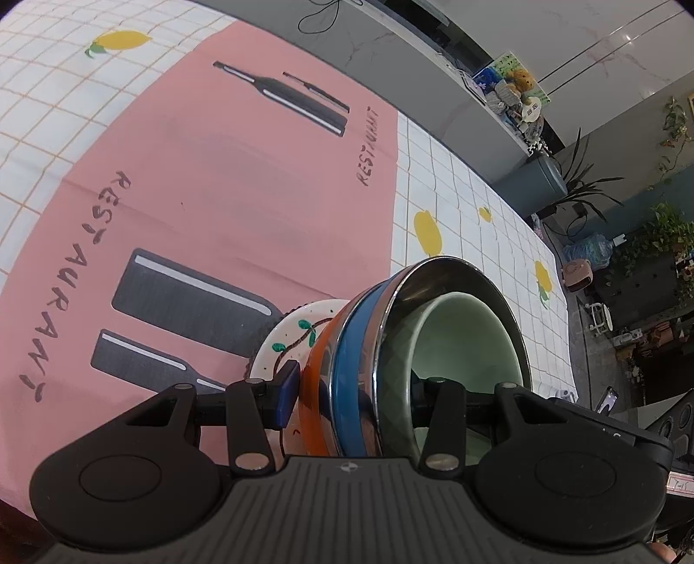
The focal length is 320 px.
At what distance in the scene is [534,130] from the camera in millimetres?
1406

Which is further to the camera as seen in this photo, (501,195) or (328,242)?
(501,195)

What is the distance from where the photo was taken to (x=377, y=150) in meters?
0.369

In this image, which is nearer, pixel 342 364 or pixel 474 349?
pixel 342 364

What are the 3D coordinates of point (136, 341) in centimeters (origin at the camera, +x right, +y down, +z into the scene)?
(-12.7, 3.1, 16.4)

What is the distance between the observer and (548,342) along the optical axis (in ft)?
1.617

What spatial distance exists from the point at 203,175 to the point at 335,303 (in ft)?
0.475

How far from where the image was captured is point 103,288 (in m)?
0.159

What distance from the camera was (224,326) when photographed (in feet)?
0.660

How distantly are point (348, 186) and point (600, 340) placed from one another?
9.961 ft

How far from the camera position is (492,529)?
3.9cm

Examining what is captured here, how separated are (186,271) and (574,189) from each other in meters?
2.096

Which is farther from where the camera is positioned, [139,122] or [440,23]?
[440,23]

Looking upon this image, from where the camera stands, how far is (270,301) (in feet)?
0.743

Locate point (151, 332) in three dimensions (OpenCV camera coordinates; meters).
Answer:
(-0.120, 0.025, 0.171)

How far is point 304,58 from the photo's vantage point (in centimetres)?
36.8

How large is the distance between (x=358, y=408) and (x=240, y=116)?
11.26 inches

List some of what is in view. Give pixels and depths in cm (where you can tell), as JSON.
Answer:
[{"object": "pale green inner bowl", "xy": [460, 343], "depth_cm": 16.5}, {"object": "orange outer bowl", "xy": [315, 391]}, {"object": "pink mat", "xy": [217, 174], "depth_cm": 23.4}]
